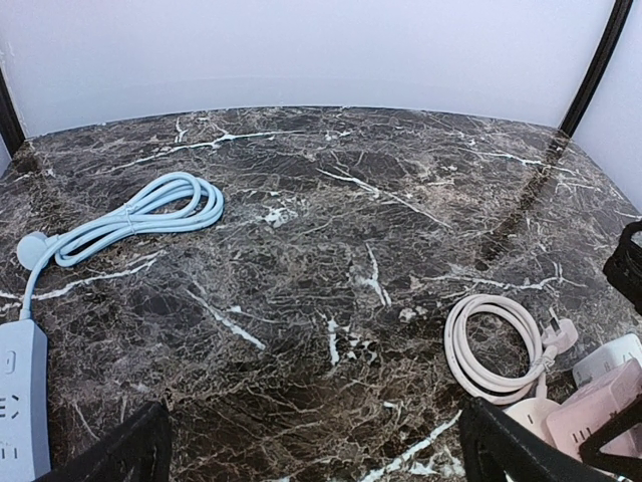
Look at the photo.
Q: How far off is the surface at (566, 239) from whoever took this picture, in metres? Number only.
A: 0.378
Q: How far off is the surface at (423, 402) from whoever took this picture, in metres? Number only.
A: 0.234
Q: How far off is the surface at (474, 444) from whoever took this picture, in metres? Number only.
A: 0.081
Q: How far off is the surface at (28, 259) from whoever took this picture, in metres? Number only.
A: 0.250
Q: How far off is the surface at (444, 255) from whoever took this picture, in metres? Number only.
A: 0.335
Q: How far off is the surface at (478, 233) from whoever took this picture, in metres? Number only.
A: 0.363
